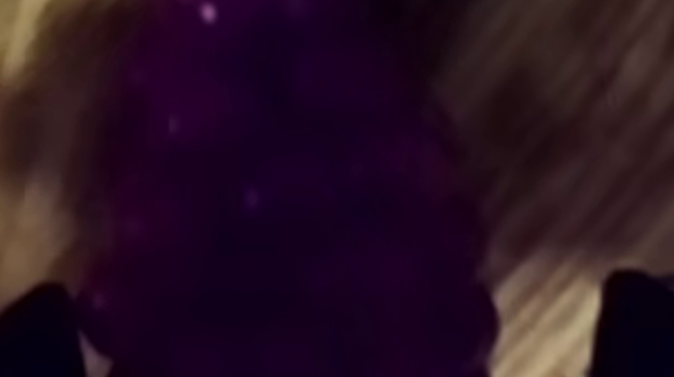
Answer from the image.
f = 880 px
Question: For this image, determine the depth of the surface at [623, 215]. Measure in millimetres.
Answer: about 159 mm

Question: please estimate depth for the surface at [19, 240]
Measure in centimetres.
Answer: about 16.7 cm

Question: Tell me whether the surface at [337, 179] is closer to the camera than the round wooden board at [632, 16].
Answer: yes

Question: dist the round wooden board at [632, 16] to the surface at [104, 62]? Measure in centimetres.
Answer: about 9.4 cm

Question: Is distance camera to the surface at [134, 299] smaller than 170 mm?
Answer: yes

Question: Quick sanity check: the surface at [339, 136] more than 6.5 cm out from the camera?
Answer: yes

